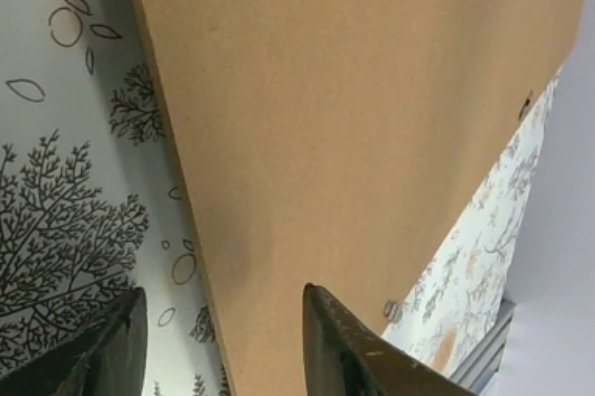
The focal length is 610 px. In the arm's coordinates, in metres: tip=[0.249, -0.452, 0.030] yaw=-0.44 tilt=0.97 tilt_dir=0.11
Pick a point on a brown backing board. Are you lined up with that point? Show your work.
Brown backing board: pixel (356, 14)
Going straight down, the gripper lands at: (210, 302)
Gap right in the image: about 0.061 m
Gap up in the image: about 0.064 m
Image right, in the arm's axes = (cos(yaw), sin(yaw)) = (cos(-0.44), sin(-0.44)) = (0.905, -0.426)
Image up, in the arm's axes = (-sin(yaw), cos(yaw)) = (0.426, 0.905)
Move = gap right * image right + gap up * image up = 0.061 * (0.905, -0.426) + 0.064 * (0.426, 0.905) = (0.082, 0.032) m
Goal = tip + move = (0.249, -0.452) + (0.082, 0.032) = (0.331, -0.420) m
Length of the move = sqrt(0.082^2 + 0.032^2) = 0.088 m
Lined up (within 0.02 m)? 0.088 >= 0.02, so no
